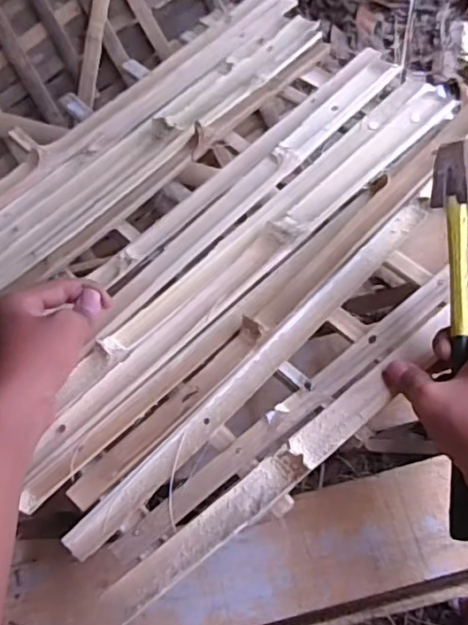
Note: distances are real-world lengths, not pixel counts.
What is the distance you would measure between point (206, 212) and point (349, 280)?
0.153 m

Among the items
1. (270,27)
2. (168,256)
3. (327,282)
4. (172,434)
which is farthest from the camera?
(270,27)

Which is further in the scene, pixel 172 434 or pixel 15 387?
pixel 172 434

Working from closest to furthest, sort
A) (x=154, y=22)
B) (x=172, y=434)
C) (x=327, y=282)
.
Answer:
(x=172, y=434) < (x=327, y=282) < (x=154, y=22)

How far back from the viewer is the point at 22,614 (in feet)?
1.515

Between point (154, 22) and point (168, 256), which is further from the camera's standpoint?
point (154, 22)

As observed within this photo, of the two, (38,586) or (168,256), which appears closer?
(38,586)

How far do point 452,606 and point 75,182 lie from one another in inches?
27.03

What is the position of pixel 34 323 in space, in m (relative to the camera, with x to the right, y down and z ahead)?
(-0.139, 0.010, 0.425)

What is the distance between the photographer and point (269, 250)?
0.525 metres

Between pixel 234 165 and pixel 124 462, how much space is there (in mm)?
306

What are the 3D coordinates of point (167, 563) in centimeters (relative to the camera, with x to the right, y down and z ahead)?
(-4.5, 17.0, 38.8)

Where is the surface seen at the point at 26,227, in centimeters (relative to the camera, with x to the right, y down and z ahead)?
(-19.8, -7.6, 59.3)

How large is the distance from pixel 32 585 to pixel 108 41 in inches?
25.70

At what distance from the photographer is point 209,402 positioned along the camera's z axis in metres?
0.456

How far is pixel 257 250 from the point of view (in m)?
0.528

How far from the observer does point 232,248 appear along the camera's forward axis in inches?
21.19

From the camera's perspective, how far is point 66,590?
1.534 ft

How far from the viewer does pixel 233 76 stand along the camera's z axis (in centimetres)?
66.8

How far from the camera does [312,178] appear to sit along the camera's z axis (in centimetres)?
56.8

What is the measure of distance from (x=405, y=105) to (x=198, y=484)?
409 mm

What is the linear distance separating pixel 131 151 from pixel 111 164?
0.024m

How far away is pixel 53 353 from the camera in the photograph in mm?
419
